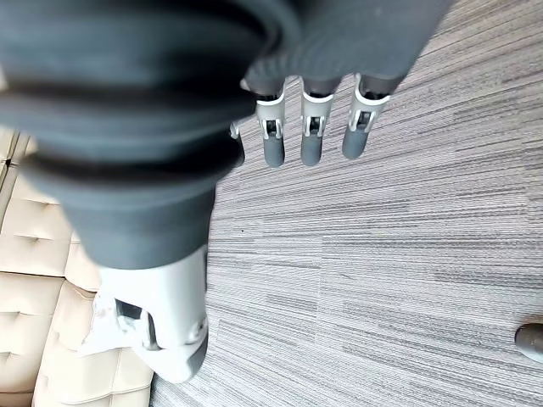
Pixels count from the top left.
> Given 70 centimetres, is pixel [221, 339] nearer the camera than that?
no
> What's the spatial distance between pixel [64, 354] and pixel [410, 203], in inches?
51.9 inches
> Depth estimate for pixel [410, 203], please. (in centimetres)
64.1 centimetres
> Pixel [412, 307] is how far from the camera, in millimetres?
601 millimetres
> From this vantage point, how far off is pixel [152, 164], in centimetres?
5.2 centimetres
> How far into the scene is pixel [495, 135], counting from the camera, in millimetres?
548 millimetres
